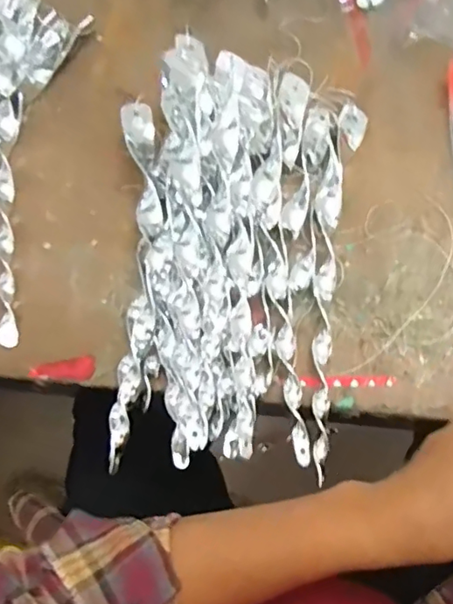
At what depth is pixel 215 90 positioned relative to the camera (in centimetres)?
45.9

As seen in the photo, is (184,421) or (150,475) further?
(150,475)

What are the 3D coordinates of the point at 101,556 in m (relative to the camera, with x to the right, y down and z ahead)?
(-0.063, 0.134, 0.295)

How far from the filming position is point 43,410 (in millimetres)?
1237

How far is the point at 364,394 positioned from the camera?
0.39 meters

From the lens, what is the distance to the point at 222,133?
451mm

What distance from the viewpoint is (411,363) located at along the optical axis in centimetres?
39.1

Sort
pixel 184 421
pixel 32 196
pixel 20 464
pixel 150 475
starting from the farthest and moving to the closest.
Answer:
1. pixel 20 464
2. pixel 150 475
3. pixel 32 196
4. pixel 184 421

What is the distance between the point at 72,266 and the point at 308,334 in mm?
197

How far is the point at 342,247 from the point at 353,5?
25.3 cm

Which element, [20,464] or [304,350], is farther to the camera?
[20,464]

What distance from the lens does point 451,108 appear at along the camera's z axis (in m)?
0.46

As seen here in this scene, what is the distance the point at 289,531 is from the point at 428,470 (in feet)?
0.28

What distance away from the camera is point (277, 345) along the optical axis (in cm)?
40.5

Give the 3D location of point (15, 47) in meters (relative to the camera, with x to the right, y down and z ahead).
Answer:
(-0.179, -0.220, 0.557)

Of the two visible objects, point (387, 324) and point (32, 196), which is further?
point (32, 196)

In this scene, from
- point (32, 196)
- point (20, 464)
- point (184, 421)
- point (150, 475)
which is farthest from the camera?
point (20, 464)

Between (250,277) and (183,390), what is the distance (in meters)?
0.10

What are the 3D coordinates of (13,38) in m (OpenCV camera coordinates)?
(-0.181, -0.228, 0.558)

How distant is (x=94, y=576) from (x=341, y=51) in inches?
18.19

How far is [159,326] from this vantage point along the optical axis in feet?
1.36

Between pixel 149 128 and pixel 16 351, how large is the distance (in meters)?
0.21

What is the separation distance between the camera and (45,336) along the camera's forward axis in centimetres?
45.0
